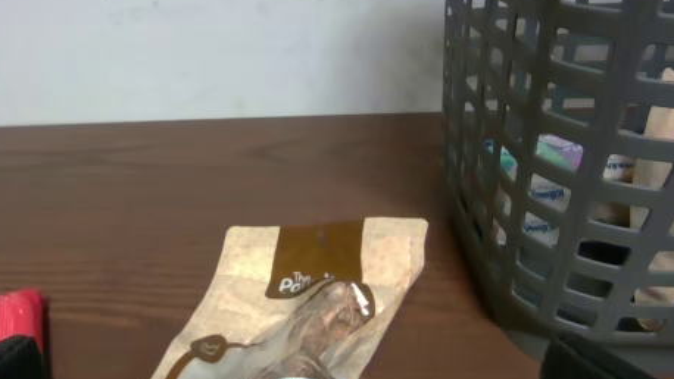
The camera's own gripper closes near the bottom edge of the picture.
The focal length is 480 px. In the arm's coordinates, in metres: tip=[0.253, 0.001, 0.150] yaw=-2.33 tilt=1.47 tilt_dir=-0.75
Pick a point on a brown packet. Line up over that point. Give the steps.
Brown packet: pixel (312, 272)
Spot straight below the gripper: below the picture
Offset right in the picture: about 0.027 m
Offset up in the picture: about 0.203 m
Picture right, in the arm's axes = (cos(yaw), sin(yaw)) = (cos(-2.33), sin(-2.33)) = (-0.688, -0.725)
Picture up, in the arm's axes = (-sin(yaw), cos(yaw)) = (0.725, -0.688)
Move = offset right * picture right + offset up * picture up = 0.027 * (-0.688, -0.725) + 0.203 * (0.725, -0.688) = (0.129, -0.159) m
Target = tip + move = (0.253, 0.001) + (0.129, -0.159) = (0.382, -0.158) m
Length of the move = sqrt(0.129^2 + (-0.159)^2) = 0.205 m
Lined up before the move (within 0.02 m)? 0.205 >= 0.02, so no
